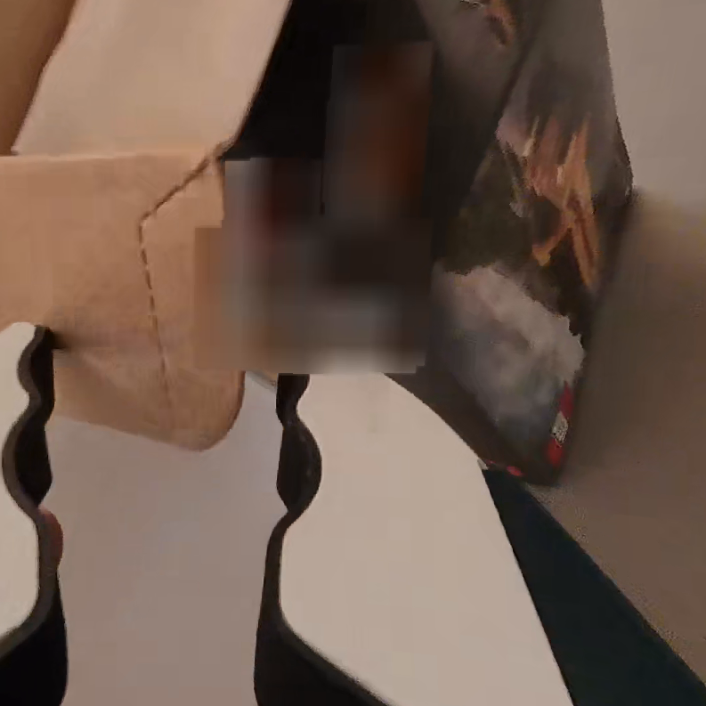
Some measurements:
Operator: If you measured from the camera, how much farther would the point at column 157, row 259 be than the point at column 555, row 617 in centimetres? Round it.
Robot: 3 cm
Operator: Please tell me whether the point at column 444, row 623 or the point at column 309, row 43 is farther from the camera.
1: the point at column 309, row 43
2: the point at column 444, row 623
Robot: 1
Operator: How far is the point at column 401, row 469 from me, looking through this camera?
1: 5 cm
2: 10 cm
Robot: 2
